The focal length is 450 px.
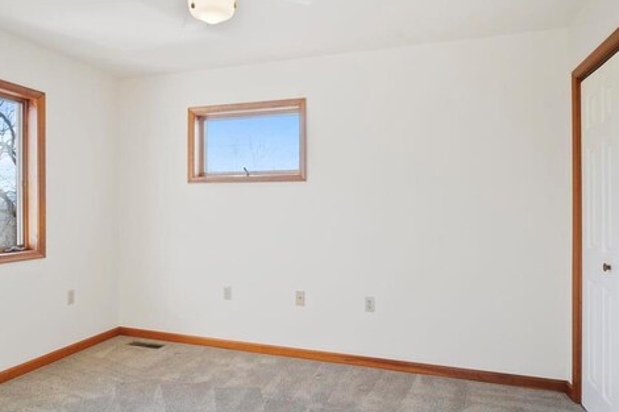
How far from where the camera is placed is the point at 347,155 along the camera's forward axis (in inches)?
139

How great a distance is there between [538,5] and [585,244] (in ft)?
4.67

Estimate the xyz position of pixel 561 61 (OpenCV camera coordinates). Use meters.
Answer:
(1.63, -0.94, 3.16)

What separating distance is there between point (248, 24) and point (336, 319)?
223cm

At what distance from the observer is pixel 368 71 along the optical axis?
138 inches

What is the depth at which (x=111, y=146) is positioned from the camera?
4061 millimetres

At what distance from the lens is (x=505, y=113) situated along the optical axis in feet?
10.7

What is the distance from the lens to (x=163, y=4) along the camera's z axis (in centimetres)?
262

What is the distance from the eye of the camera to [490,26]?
10.2ft

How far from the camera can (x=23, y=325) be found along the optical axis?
3060mm

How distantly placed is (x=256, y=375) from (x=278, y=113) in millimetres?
2101

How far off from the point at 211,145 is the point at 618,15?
291cm

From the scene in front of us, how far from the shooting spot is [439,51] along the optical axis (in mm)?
3378

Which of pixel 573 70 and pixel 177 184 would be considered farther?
pixel 177 184

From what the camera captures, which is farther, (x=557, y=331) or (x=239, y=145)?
(x=239, y=145)

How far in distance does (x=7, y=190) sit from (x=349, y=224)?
2.58 metres

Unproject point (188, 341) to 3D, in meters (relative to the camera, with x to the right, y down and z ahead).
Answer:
(-1.07, 1.21, 3.86)

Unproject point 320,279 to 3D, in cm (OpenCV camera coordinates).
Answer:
(8, 59, 358)

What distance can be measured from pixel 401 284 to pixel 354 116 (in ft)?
4.34

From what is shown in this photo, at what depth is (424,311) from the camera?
132 inches
